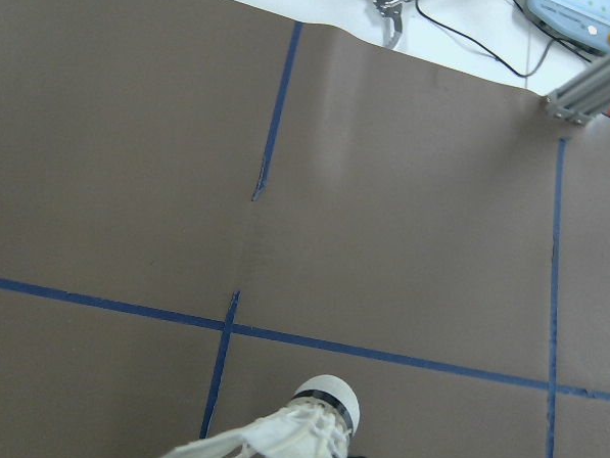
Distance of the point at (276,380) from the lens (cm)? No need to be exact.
51 centimetres.
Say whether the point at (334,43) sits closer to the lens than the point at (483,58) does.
Yes.
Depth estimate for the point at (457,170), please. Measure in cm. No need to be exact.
63 centimetres.
